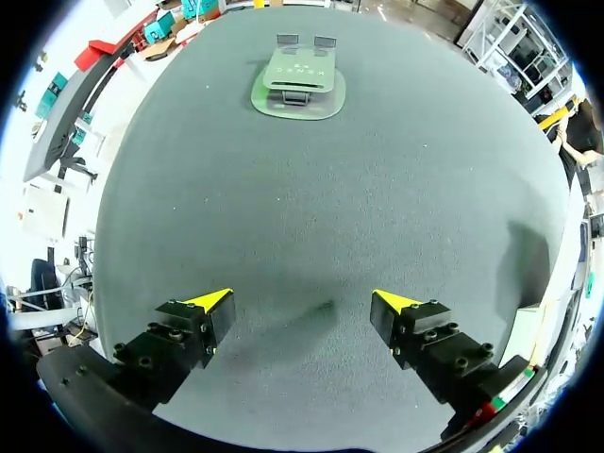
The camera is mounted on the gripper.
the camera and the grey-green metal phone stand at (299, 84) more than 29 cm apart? no
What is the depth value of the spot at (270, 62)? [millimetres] 135 mm
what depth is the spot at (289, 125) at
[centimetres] 14.3 cm
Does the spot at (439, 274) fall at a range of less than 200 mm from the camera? yes
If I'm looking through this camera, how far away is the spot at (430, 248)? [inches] 5.2 in
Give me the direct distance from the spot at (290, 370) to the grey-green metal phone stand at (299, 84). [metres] 0.218 m
